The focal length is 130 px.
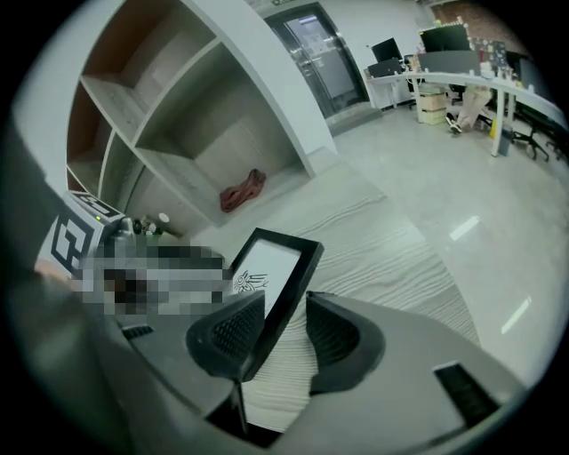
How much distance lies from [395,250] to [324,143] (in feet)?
1.07

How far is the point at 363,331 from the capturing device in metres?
0.04

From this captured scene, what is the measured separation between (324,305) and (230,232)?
24.8 centimetres

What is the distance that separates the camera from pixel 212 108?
233 millimetres

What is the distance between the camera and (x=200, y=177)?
0.32m

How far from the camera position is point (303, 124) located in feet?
0.93

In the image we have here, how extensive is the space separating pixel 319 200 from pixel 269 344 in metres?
0.19

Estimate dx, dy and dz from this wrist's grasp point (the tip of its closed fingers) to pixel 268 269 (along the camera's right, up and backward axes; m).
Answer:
(-0.013, 0.001, -0.043)

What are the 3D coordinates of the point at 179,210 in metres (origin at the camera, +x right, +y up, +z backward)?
(-0.398, 0.054, -0.423)

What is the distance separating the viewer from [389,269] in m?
0.09

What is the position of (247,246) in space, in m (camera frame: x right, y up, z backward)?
(-0.057, -0.033, -0.195)

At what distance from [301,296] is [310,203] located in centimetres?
13.1

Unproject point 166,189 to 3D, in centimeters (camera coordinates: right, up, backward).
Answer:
(-40.7, 12.0, -36.2)

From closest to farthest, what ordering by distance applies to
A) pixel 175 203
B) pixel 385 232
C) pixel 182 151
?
1. pixel 385 232
2. pixel 182 151
3. pixel 175 203

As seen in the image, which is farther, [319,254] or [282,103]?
[282,103]

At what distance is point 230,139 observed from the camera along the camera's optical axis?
0.959ft

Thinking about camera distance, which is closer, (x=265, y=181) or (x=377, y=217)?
(x=377, y=217)

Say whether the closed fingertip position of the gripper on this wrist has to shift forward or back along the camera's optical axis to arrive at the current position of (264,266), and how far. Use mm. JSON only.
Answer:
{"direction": "forward", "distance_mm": 49}

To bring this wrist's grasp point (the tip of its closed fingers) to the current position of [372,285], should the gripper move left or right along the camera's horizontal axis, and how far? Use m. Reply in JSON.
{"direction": "right", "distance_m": 0.080}

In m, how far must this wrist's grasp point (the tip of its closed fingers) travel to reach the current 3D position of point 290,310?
0.03

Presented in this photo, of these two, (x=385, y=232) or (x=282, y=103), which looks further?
(x=282, y=103)

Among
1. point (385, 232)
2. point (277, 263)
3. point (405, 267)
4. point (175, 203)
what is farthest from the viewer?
point (175, 203)

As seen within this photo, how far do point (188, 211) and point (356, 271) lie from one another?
544 mm

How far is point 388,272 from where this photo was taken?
9.2 centimetres

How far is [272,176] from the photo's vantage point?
1.159 feet

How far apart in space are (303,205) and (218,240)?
0.21 meters

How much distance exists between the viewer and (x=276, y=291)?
0.407 ft
